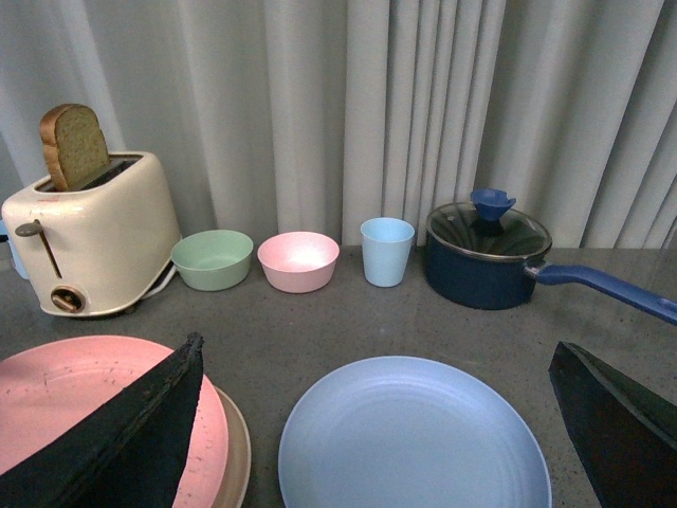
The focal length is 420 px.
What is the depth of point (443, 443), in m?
0.388
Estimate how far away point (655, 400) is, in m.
0.076
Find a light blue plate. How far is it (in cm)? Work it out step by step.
Location: (391, 431)
Edges: (284, 432), (530, 432)
Apparent size = 530 − 284 = 246 px
Real size ≈ 22.1 cm
Depth = focal length × real size / apparent size = 420 × 22.1 / 246 = 37.7 cm
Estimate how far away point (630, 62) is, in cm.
55.1
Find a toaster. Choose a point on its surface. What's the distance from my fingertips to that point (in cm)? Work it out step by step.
Where the fingertips would meet: pixel (371, 353), depth ≈ 10.0 cm
Toaster: pixel (95, 242), depth ≈ 48.3 cm
Ahead = object depth − fingertip depth = 48.3 − 10.0 = 38.3 cm
Right of the fingertips ≈ -28.9 cm
Down from the fingertips ≈ -4.1 cm
Distance = √(ahead² + right² + down²) = √(38.3² + (-28.9)² + (-4.1)²) = 48.2 cm
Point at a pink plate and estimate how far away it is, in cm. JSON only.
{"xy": [53, 383], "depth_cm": 39.2}
